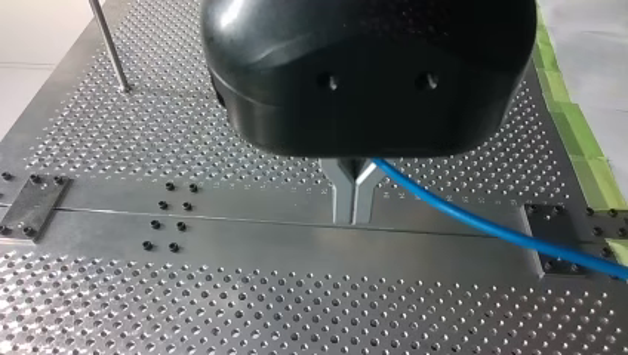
point (102, 201) depth from viewpoint: 55.9 cm
depth at point (119, 332): 45.2 cm
sensor-to-point (428, 286) distance: 49.3 cm
